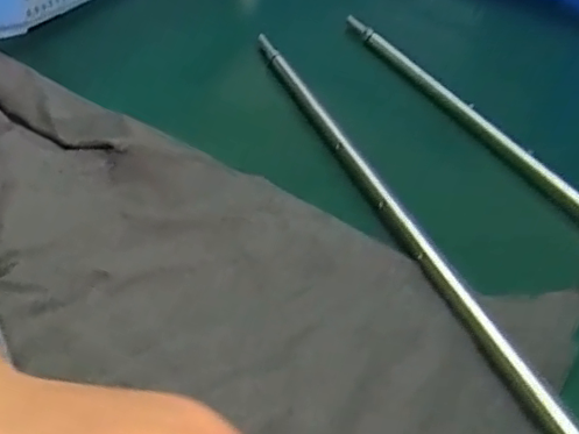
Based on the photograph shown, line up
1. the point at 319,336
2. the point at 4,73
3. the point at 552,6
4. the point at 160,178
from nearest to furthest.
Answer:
the point at 319,336
the point at 160,178
the point at 4,73
the point at 552,6

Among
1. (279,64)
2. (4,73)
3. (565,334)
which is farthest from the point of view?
(279,64)

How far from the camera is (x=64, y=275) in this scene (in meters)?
0.208

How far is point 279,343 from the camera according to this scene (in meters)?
0.198

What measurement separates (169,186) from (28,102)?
0.078 meters

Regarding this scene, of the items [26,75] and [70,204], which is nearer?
[70,204]

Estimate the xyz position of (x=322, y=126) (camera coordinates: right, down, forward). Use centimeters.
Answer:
(1.4, -3.8, 28.5)

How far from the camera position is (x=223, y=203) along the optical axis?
0.238m

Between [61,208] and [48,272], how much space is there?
3.5cm

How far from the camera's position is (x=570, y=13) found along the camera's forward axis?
0.404 m

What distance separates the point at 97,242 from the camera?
0.729ft

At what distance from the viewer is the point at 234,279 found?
0.704 ft

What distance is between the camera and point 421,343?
0.652ft

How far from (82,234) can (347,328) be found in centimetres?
9.5

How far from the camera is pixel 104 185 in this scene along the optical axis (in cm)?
24.6

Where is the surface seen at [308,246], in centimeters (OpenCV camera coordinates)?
(0.6, 1.0, 22.6)

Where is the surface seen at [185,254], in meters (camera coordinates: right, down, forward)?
(-0.034, 0.012, 0.220)

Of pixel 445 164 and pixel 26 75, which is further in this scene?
pixel 445 164

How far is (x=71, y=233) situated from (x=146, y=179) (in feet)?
0.113

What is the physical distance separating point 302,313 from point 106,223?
0.253 ft

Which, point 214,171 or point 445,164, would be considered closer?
point 214,171

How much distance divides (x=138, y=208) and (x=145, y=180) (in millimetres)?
12

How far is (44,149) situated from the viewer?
0.264 metres
